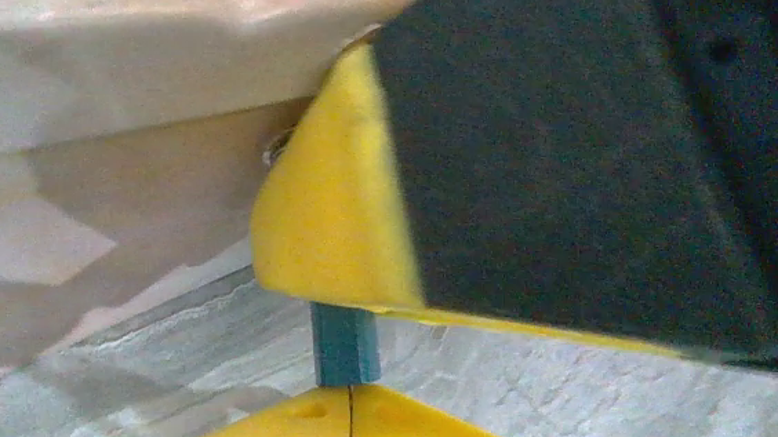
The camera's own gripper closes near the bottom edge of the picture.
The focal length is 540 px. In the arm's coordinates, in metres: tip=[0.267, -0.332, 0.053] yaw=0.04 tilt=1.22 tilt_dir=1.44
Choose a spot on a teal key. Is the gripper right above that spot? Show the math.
Teal key: at (346, 345)
Going straight down, the gripper lands at: (351, 416)
Offset right in the picture ≈ -0.005 m
Offset up in the picture ≈ 0.008 m
Picture right, in the arm's axes = (cos(yaw), sin(yaw)) = (cos(0.04), sin(0.04)) = (0.999, 0.040)
Picture up, in the arm's axes = (-sin(yaw), cos(yaw)) = (-0.040, 0.999)
Move = offset right × picture right + offset up × picture up = -0.005 × (0.999, 0.040) + 0.008 × (-0.040, 0.999) = (-0.005, 0.008) m
Target = tip + move = (0.267, -0.332) + (-0.005, 0.008) = (0.262, -0.324) m
Length of the move = √((-0.005)² + 0.008²) = 0.009 m
Lined up (within 0.02 m)? 0.009 < 0.02, so yes
